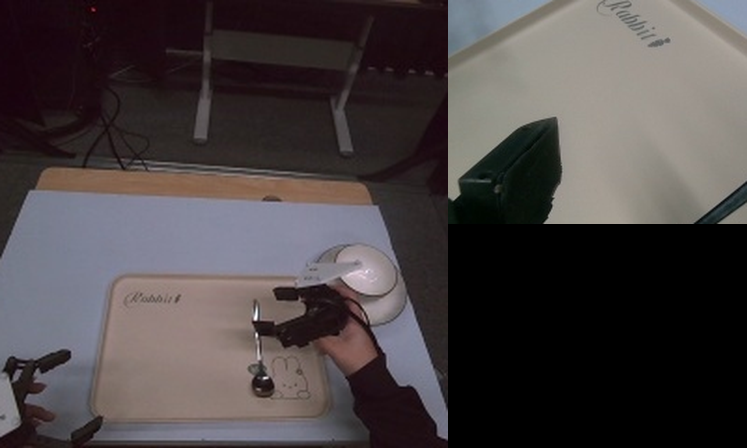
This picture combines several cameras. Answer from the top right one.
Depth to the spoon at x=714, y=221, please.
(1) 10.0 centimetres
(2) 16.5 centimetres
2
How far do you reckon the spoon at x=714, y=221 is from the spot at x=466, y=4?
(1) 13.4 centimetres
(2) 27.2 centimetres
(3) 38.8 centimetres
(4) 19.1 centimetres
3
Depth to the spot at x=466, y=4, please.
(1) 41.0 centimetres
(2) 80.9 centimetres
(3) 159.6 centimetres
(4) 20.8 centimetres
1
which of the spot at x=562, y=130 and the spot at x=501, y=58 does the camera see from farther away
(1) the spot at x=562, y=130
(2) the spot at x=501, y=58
2
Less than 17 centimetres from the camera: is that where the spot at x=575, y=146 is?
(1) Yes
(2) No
2
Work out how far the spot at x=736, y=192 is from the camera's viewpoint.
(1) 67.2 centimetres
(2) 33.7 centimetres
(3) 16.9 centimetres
3
